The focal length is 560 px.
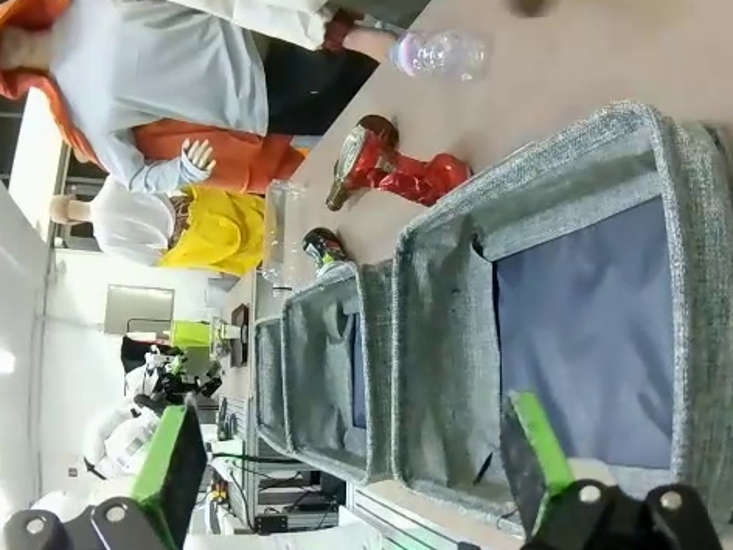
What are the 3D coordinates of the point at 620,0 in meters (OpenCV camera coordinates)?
(0.184, -0.194, 0.342)

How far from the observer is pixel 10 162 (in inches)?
153.29

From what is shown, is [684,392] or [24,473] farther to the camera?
[24,473]

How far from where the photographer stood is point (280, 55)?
1.25 meters

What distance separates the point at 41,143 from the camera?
412.1 centimetres

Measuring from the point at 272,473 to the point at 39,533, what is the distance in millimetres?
2437

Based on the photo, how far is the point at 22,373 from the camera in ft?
13.80

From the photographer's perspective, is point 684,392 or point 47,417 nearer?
point 684,392

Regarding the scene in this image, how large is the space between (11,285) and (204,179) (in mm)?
3585

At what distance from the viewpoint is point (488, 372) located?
1.531 feet

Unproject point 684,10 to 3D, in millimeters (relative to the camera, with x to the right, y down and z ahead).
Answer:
(202, -164, 288)

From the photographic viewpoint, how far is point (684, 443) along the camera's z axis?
0.671ft

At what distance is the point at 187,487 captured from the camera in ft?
0.38

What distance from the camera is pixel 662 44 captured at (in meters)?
0.31

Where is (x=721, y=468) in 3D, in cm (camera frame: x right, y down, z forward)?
(16.3, 8.8, 21.2)

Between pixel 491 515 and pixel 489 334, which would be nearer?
pixel 491 515

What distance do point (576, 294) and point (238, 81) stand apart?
106.3cm

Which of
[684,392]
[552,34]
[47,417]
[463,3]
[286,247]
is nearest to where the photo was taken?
[684,392]

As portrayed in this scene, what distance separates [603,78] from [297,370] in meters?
0.56

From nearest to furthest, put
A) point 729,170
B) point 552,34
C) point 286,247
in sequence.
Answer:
point 729,170 → point 552,34 → point 286,247

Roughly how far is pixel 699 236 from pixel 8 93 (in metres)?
1.35

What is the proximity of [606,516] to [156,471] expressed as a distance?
87 mm

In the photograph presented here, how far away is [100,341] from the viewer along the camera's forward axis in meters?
4.99
